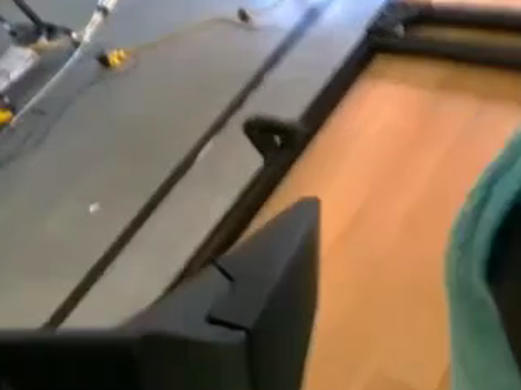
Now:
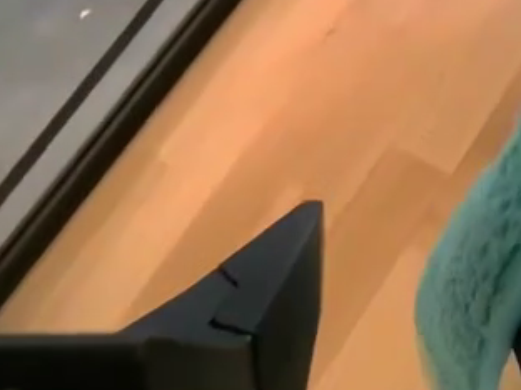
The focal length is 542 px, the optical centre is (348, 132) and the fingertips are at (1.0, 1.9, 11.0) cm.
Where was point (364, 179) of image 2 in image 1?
out of view
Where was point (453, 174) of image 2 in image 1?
out of view
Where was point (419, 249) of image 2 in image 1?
out of view
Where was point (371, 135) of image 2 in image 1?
[360, 361]
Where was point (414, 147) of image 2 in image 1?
[399, 374]
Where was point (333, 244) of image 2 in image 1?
out of view
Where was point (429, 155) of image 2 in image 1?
[412, 382]
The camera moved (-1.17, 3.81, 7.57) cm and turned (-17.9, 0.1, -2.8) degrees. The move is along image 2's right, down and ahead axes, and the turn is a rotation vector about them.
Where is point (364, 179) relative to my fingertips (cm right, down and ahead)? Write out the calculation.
In image 1: out of view, so can't triangulate
Estimated depth ≈ 35.4 cm
Right of the camera = (x - centre x) × depth / focal length = (364 - 348) × 35.4 / 542 = 1.0 cm
Down from the camera = (y - centre y) × depth / focal length = (179 - 132) × 35.4 / 542 = 3.1 cm
From the fingertips = (right, down, depth) - fingertips = (1.0, 3.1, 35.4) - (1.0, 1.9, 11.0) = (0.0, 1.2, 24.4) cm
Between the fingers? no
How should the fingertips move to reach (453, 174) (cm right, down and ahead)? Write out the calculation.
In image 1: out of view, so can't triangulate
Estimated depth ≈ 33.5 cm
Right of the camera = (x - centre x) × depth / focal length = (453 - 348) × 33.5 / 542 = 6.5 cm
Down from the camera = (y - centre y) × depth / focal length = (174 - 132) × 33.5 / 542 = 2.6 cm
From the fingertips = (right, down, depth) - fingertips = (6.5, 2.6, 33.5) - (1.0, 1.9, 11.0) = (5.5, 0.7, 22.5) cm
Between the fingers? no
